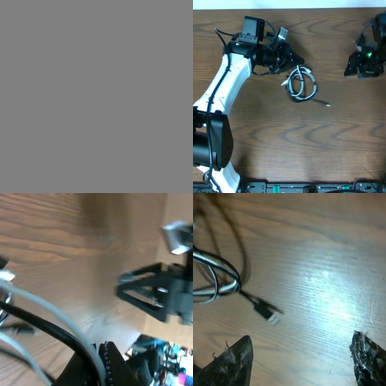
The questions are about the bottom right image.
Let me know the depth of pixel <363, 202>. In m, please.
I'd say 0.144 m.
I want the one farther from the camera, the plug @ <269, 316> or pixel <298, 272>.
That would be the plug @ <269, 316>.
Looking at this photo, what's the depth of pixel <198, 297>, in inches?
It's roughly 12.6 in from the lens.
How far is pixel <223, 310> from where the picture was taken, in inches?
12.1 in from the camera.
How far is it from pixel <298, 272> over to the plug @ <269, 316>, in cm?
9.3 cm or so.
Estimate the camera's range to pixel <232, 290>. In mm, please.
That's 269 mm.
